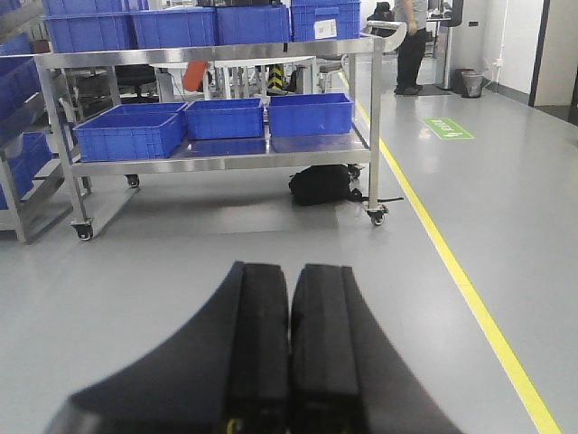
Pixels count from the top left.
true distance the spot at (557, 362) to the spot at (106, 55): 1.99 m
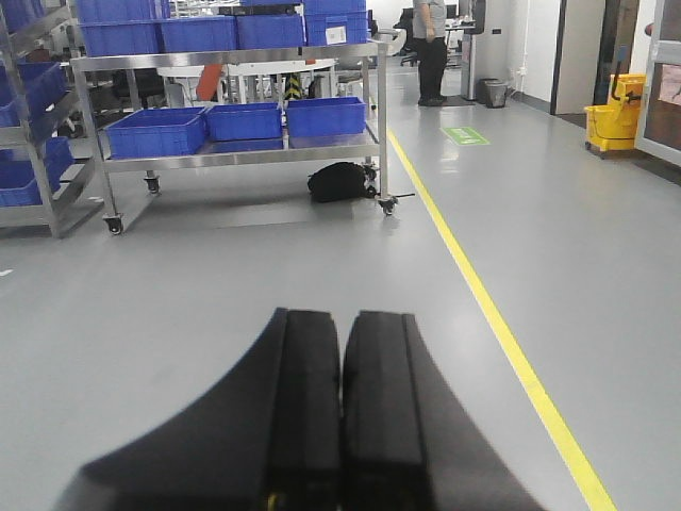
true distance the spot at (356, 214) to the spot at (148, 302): 1.18 m
